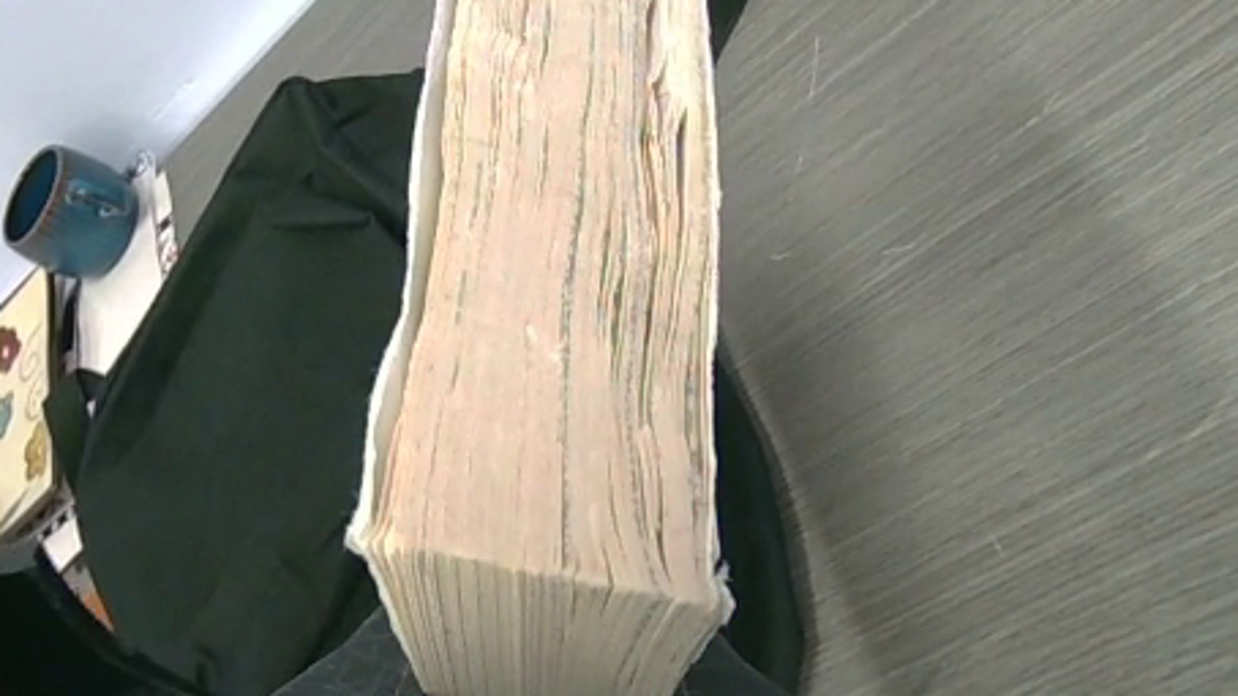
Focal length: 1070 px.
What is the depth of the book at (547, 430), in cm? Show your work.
Real span ≈ 3.1 cm
Opposite edges: (369, 435), (710, 426)
Span in pixels = √((710 - 369)² + (435 - 426)²) = 341 px
Depth = focal length × real span / span in pixels = 1070 × 3.1 / 341 = 9.7 cm
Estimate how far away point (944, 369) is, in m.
0.358
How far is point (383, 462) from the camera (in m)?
0.092
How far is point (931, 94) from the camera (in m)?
0.389
